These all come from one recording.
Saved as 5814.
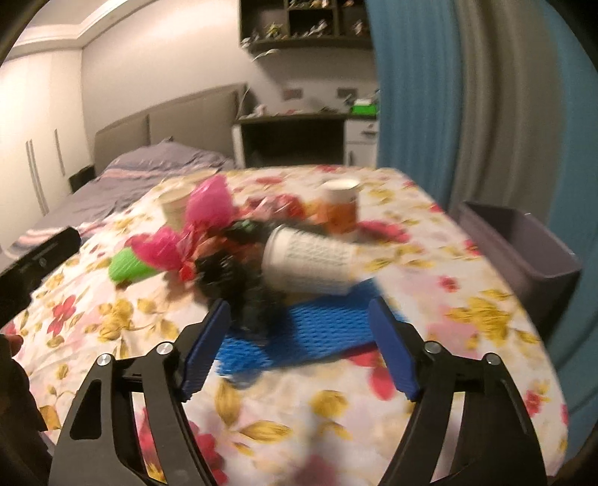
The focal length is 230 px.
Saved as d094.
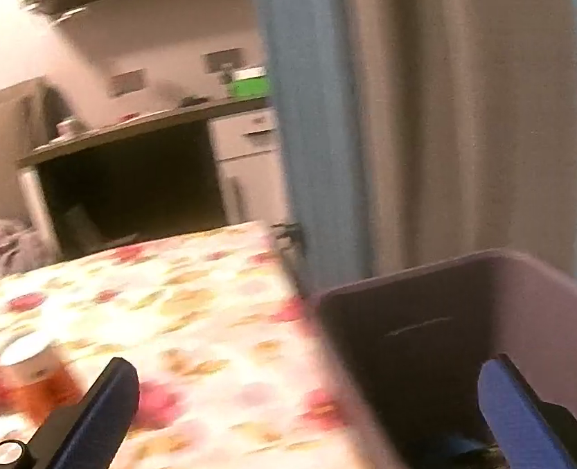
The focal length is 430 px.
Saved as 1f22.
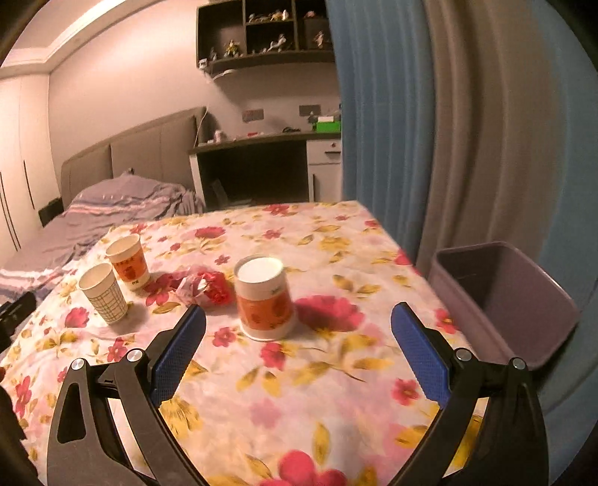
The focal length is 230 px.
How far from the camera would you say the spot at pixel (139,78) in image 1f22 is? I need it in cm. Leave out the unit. 125.5
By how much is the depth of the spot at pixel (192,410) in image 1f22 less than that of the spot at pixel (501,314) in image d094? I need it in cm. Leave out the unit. 24.0
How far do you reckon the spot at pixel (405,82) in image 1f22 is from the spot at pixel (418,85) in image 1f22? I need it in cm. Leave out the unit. 9.2
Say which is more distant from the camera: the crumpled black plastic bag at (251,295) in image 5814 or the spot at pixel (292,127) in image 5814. spot at pixel (292,127) in image 5814
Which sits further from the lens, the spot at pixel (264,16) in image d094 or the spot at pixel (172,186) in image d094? spot at pixel (172,186) in image d094
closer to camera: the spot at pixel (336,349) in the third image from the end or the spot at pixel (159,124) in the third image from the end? spot at pixel (336,349) in the third image from the end
